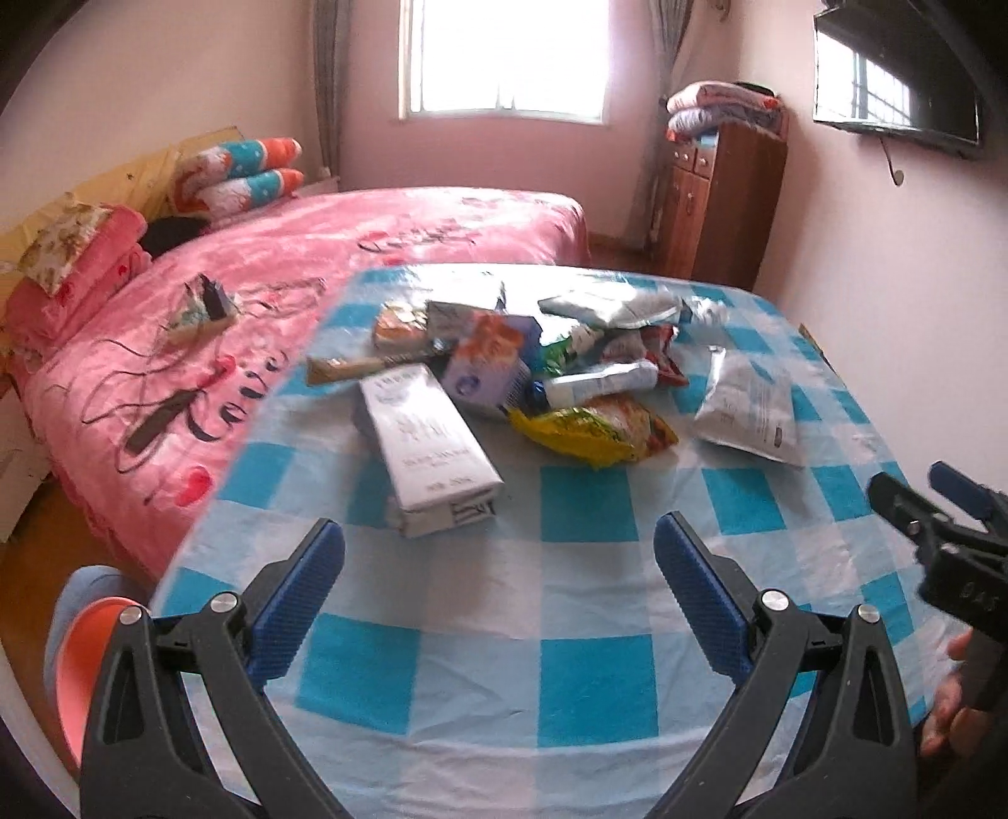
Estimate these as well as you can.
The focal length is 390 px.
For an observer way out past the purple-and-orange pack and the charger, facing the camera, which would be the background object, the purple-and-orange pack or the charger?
the purple-and-orange pack

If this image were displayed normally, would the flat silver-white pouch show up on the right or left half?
right

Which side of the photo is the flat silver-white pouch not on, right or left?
left

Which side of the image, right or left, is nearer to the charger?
left

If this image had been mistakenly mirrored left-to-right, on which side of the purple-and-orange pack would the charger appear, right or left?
right

